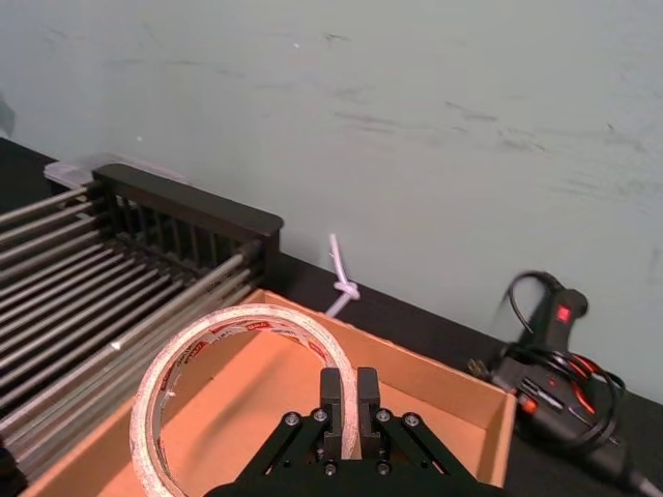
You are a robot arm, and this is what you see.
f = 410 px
Q: Can you tell how far the spot at pixel (563, 372) is from the camera, in cm? Number only.
A: 26.6
Q: Given 20 cm, is the spot at pixel (471, 88) nearer the camera than that? Return a boolean.
A: False
Q: Pick the farther one: the spot at pixel (567, 291) or the spot at pixel (79, 206).
A: spot at pixel (79, 206)
Q: Verify: the spot at pixel (441, 56) has smaller depth from the camera than the spot at pixel (447, 311). Return a boolean.
A: True
Q: What is the depth value of the spot at pixel (345, 253), in cm? Number only.
A: 41.8
Q: I want to know how far the spot at pixel (441, 56) is from the spot at pixel (471, 88). Measure in cm. Number only.
A: 3.2
Q: Distance of the spot at pixel (79, 206) relative to the spot at pixel (447, 311), in cm? Number only.
A: 36.2
